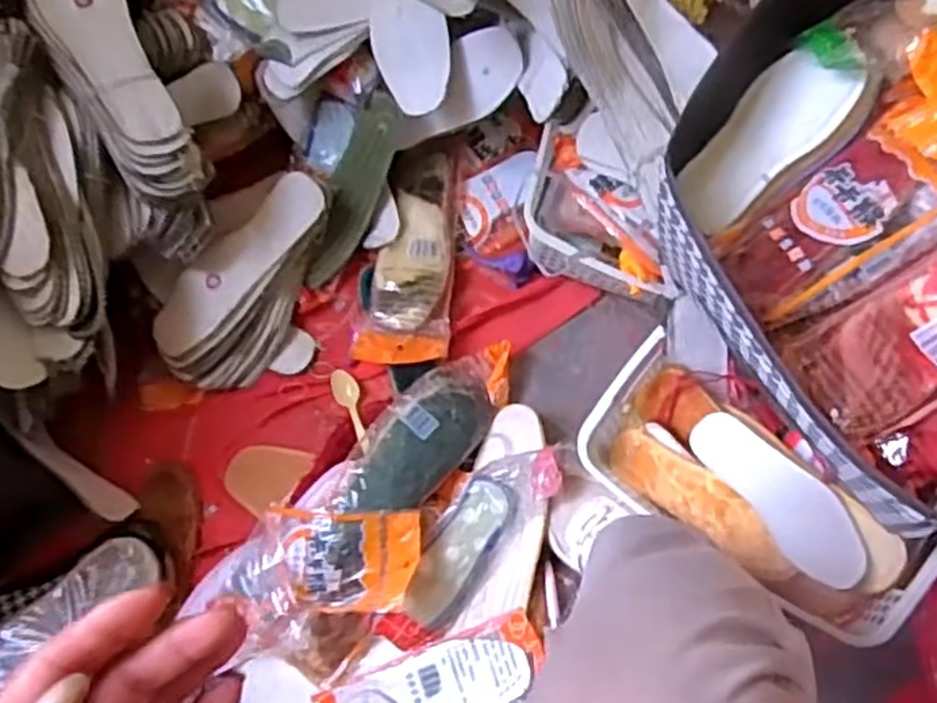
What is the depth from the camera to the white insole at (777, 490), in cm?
68.1
